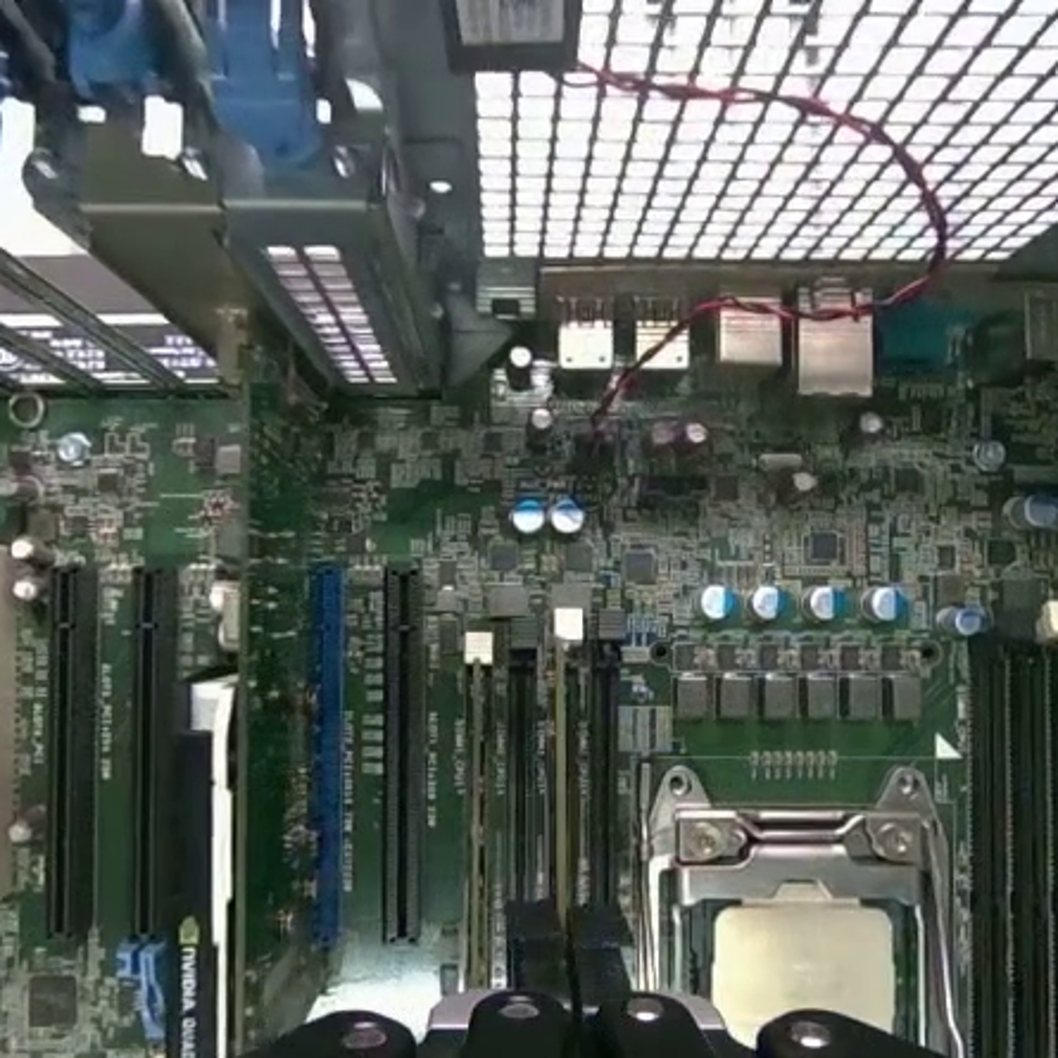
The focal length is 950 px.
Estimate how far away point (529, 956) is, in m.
0.14
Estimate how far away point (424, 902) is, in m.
0.23
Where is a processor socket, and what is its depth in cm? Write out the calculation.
Pixel: (792, 954)
Opposite edges: (640, 911), (949, 911)
Size in pixels = 949 - 640 = 309 px
Real size ~ 7.5 cm
Distance from the camera = focal length * real size / size in pixels = 950 * 7.5 / 309 = 23.1 cm
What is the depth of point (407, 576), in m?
0.23
